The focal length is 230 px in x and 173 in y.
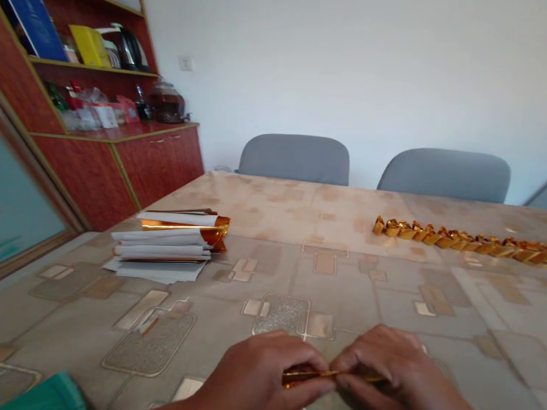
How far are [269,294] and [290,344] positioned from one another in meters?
0.126

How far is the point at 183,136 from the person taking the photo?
63.42 inches

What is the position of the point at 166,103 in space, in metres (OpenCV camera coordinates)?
(-0.660, -0.836, 1.535)

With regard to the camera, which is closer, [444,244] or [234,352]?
[234,352]

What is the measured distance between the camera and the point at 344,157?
0.851 metres

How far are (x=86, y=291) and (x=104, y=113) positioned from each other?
4.465 feet

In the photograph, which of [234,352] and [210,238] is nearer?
[234,352]

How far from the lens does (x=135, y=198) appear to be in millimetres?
1330

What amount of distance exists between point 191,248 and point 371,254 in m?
0.323

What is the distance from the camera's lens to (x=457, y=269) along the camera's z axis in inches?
15.35

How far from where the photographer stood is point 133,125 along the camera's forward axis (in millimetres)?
1588

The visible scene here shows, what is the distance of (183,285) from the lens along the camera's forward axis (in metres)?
0.342

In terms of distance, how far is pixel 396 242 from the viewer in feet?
1.533

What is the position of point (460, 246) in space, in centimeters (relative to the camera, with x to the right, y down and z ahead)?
(38.1, 11.2, 43.7)

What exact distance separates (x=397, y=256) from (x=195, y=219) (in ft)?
1.257

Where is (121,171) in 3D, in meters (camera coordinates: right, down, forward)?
(-0.749, -0.215, 1.217)

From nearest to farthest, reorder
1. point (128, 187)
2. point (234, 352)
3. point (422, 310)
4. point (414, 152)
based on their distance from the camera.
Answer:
point (234, 352)
point (422, 310)
point (414, 152)
point (128, 187)

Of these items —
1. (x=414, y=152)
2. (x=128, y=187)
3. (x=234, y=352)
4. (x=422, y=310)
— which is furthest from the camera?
(x=128, y=187)

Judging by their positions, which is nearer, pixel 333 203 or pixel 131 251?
pixel 131 251

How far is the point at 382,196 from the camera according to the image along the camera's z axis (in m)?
0.696

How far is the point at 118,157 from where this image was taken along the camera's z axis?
46.02 inches

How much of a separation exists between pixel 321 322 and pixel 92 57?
1.702 meters

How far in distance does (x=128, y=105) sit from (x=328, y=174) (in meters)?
1.459
